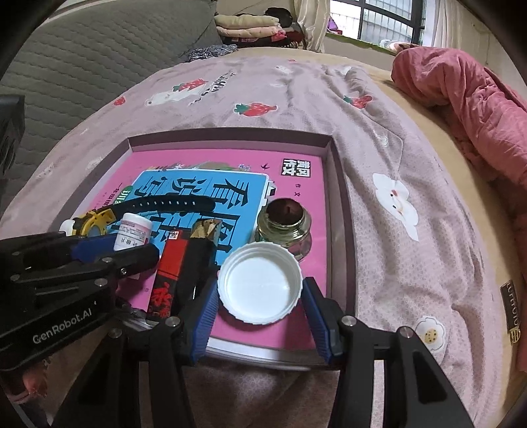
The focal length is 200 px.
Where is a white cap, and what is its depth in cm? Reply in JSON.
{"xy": [260, 278], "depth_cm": 12.2}
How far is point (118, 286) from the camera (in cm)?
13.1
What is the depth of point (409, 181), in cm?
21.0
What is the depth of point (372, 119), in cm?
29.6
